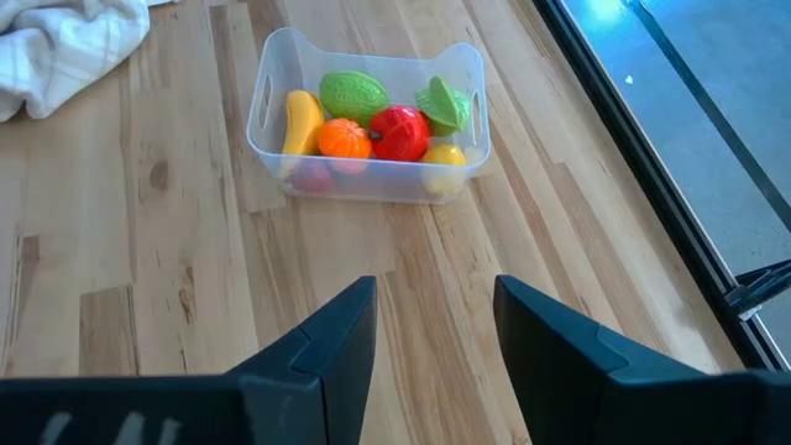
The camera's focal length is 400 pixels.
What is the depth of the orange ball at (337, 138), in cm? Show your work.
Real size: about 4.9 cm
Opposite edges: (315, 138), (368, 138)
Size in pixels = 368 - 315 = 53 px
Depth = focal length * real size / size in pixels = 400 * 4.9 / 53 = 37.0 cm
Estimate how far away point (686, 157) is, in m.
1.55
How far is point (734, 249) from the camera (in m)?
1.40
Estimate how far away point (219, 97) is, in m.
0.42
